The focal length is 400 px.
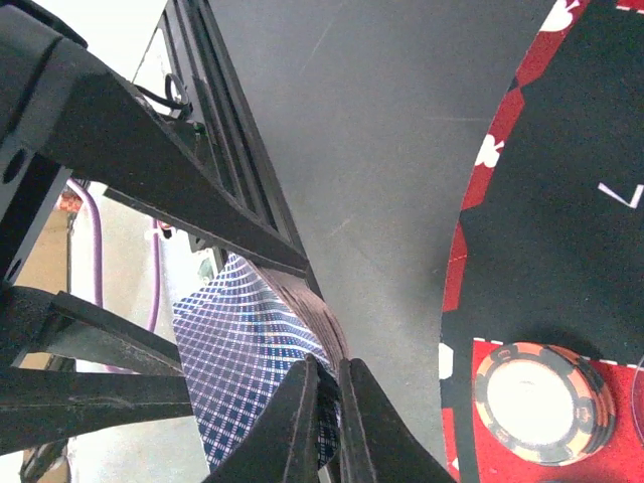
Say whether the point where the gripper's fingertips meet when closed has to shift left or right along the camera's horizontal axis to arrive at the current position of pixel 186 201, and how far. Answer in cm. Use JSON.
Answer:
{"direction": "left", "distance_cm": 3.2}

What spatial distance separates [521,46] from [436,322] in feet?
0.425

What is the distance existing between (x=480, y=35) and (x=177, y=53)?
0.419 meters

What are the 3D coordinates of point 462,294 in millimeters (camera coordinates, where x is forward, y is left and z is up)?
(176, -65, -23)

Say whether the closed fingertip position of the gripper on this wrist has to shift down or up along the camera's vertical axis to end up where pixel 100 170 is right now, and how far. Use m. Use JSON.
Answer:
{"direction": "up", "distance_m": 0.047}

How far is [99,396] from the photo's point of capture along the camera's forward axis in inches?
3.74

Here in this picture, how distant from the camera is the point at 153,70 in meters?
0.555

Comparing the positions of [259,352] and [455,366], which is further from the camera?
[455,366]

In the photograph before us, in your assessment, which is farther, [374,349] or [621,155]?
[374,349]

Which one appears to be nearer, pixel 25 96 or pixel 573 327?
pixel 25 96

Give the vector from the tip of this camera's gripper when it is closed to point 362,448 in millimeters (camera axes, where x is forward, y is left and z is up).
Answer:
(-37, -4, 3)

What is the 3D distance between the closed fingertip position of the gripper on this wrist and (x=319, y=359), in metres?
0.005

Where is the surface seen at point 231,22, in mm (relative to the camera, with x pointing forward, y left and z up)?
(394, 87, 222)

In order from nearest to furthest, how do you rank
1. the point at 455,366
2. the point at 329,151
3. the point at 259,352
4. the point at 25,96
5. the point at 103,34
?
the point at 25,96, the point at 259,352, the point at 455,366, the point at 329,151, the point at 103,34

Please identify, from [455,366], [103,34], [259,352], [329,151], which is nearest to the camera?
[259,352]

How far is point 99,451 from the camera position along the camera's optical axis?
0.515 metres

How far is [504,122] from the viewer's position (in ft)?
0.565

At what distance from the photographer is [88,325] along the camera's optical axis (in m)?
0.126

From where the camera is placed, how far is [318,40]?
28.4cm

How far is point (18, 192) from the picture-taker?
10.8 centimetres

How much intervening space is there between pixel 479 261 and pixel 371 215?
0.070 metres

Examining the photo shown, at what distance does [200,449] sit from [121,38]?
56.9 centimetres

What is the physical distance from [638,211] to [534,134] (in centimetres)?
4.9

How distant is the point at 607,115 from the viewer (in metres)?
0.144

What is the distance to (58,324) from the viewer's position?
0.126 m

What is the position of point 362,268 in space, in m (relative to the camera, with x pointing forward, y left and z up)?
(0.224, -0.025, -0.014)

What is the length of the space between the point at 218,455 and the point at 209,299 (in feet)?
0.201
